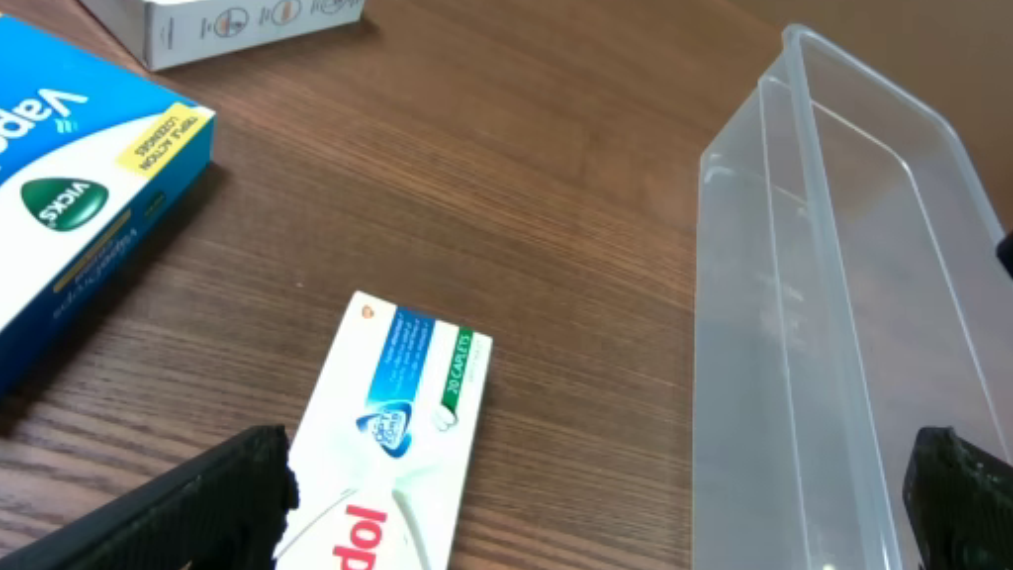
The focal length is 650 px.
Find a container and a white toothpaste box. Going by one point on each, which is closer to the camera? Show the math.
Container: at (885, 218), depth ≈ 38.4 cm
White toothpaste box: at (378, 452), depth ≈ 18.8 cm
Comparison: 18.8 < 38.4
Answer: white toothpaste box
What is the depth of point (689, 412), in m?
0.288
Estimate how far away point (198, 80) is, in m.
0.261
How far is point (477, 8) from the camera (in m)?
0.389
